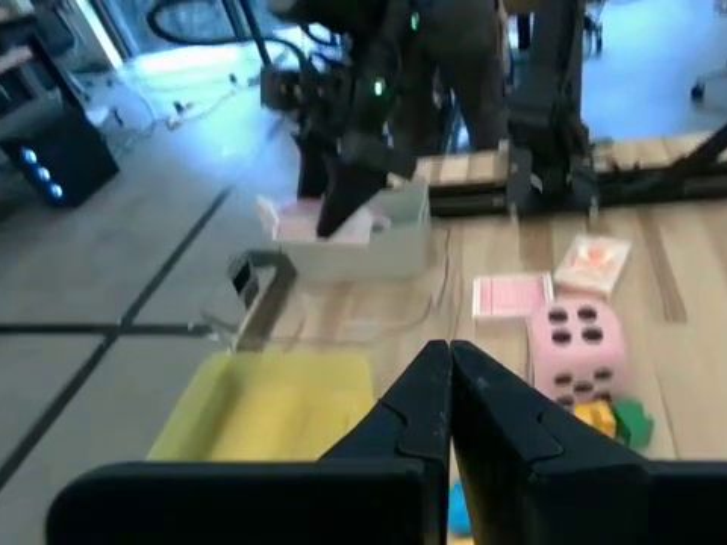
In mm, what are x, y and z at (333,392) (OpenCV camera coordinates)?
(-30, 128, 524)

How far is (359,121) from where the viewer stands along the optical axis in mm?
407

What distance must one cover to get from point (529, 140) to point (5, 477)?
1.965 m

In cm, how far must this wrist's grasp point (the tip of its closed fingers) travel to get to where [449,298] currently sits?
49.9

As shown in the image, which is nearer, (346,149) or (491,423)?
(491,423)

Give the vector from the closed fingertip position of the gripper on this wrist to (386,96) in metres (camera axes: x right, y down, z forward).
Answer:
(0.000, -0.166, 0.298)

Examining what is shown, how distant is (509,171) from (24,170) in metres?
3.421

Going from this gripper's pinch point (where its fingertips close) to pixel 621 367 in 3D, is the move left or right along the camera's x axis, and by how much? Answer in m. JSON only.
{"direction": "right", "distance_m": 0.196}

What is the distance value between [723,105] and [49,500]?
128.95 inches

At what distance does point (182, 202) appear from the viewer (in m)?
3.026

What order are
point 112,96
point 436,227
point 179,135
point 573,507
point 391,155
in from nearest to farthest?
point 573,507, point 391,155, point 436,227, point 179,135, point 112,96

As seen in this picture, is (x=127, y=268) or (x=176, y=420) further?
(x=127, y=268)

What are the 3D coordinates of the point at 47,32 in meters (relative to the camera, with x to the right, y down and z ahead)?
(-2.529, -1.935, 4.192)

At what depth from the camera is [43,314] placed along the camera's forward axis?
7.998 ft

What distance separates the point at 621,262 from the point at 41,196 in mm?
3758

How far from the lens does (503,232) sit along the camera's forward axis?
671 millimetres

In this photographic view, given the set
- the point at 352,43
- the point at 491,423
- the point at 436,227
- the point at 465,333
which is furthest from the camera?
the point at 436,227

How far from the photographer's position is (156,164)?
3.586 metres

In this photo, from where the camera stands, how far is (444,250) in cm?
67.6

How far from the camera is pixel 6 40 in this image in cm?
332.2

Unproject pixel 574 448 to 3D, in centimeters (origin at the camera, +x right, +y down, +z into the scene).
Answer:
(2.6, 2.2, 5.8)

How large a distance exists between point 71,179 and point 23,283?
90.2 cm

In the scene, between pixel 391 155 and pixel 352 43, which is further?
pixel 352 43

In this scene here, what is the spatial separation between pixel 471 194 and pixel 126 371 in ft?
5.583

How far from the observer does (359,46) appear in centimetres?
39.8

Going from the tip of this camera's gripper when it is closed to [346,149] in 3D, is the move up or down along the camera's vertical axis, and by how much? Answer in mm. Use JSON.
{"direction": "up", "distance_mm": 111}

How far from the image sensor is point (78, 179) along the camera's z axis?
3.371 m
